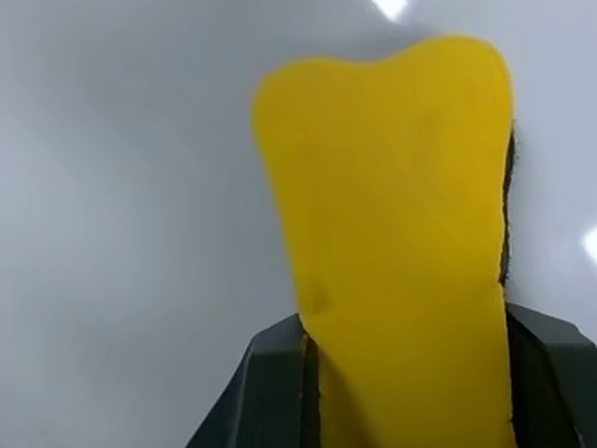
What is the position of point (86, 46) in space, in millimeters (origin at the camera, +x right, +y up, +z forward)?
(-36, 30, 123)

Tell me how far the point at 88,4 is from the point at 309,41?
0.128ft

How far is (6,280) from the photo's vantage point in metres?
0.128

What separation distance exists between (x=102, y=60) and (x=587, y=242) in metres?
0.087

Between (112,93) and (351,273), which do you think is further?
(112,93)

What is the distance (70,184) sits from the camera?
125 mm

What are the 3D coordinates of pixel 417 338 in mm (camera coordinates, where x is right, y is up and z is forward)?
(15, -14, 83)

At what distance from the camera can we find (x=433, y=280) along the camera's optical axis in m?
0.084

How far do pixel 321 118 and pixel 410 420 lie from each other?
0.130 ft

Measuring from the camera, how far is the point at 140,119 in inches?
4.81

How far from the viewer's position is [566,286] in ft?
0.357

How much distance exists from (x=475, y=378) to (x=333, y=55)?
6.0 cm

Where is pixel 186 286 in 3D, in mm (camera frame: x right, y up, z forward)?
(-19, -11, 121)

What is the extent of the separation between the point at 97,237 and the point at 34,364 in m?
0.027

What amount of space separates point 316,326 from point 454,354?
0.056 feet

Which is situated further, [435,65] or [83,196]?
[83,196]

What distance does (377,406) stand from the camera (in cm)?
8.2

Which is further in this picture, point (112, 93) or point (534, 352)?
point (112, 93)

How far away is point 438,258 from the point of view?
3.31 inches

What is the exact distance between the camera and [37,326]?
12.7cm

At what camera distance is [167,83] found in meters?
0.121
